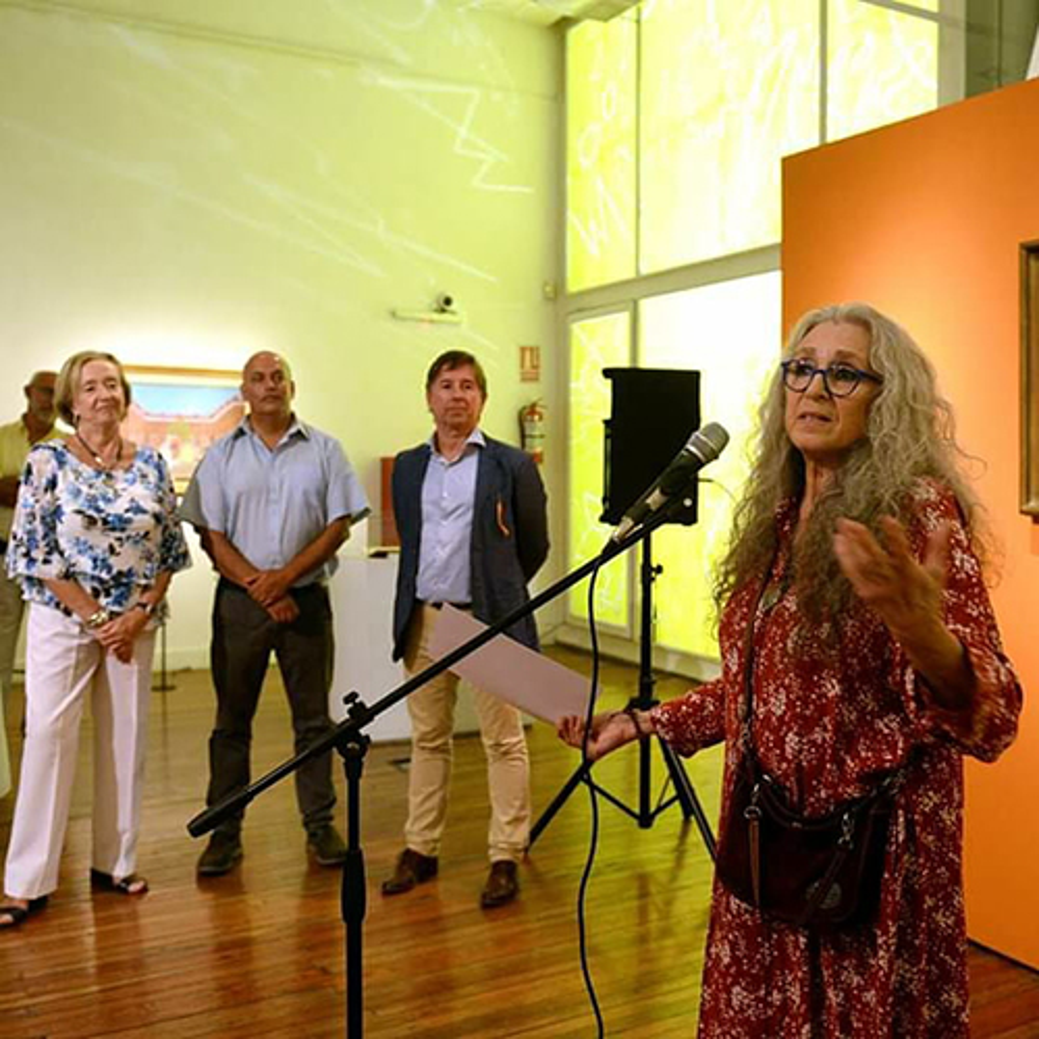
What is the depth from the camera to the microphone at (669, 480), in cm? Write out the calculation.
Edge pixels: (719, 423), (617, 542)
Real span parallel to the image plane ≈ 24.2 cm
Span in pixels = √((719 - 617)² + (542 - 423)²) = 157 px
Focal length ≈ 1160 px
Depth = focal length × real span / span in pixels = 1160 × 24.2 / 157 = 178.8 cm
